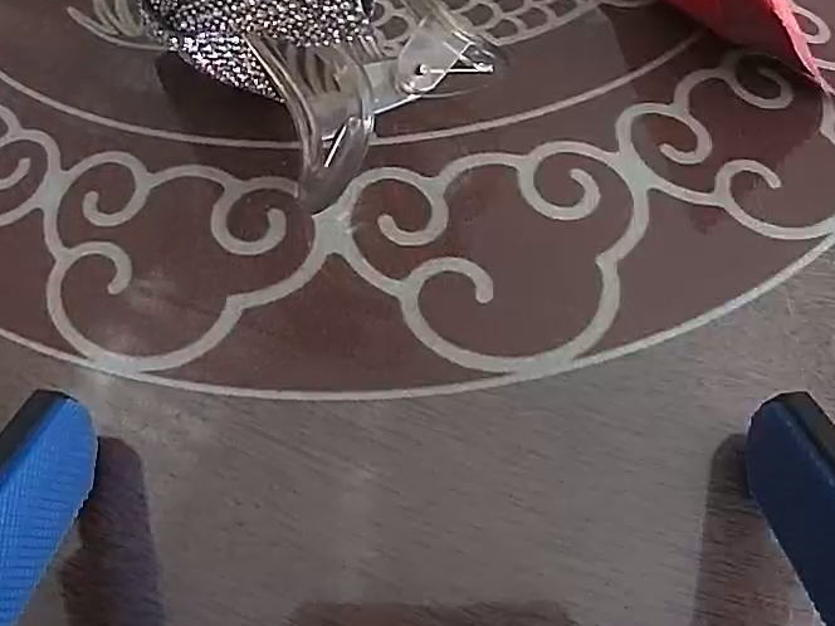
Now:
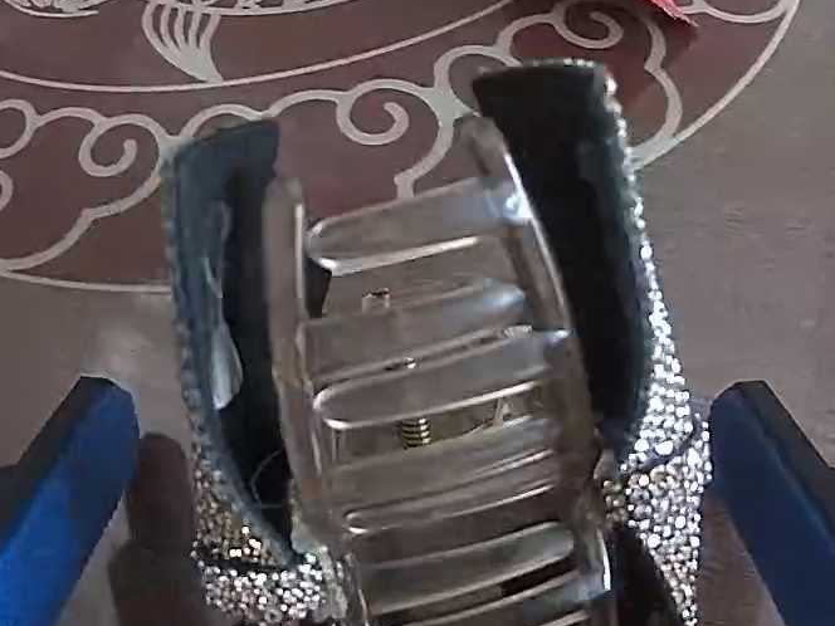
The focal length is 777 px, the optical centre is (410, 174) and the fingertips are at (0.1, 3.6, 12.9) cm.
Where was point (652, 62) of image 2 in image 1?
[825, 124]
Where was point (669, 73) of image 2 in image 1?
out of view
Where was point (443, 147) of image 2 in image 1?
[641, 223]
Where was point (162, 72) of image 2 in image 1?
[299, 125]
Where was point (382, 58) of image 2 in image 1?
[556, 116]
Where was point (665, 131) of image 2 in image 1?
out of view
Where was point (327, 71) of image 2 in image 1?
[498, 130]
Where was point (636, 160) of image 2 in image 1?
[828, 236]
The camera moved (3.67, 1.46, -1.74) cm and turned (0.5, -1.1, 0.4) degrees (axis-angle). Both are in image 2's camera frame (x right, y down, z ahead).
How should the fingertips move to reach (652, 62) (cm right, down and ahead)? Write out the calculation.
In image 1: (825, 124)
Lens distortion: too large to triangulate
Depth ≈ 16.0 cm
Right of the camera ≈ 5.2 cm
Down from the camera ≈ -2.4 cm
Offset = (right, down, depth) − fingertips = (5.2, -2.4, 16.0) − (0.1, 3.6, 12.9) = (5.1, -6.0, 3.1) cm
Between the fingers? no
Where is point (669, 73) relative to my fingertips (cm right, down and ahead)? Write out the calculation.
In image 1: out of view, so can't triangulate
Depth ≈ 15.8 cm
Right of the camera ≈ 5.5 cm
Down from the camera ≈ -2.2 cm
Offset = (right, down, depth) − fingertips = (5.5, -2.2, 15.8) − (0.1, 3.6, 12.9) = (5.4, -5.8, 2.9) cm
Between the fingers? no
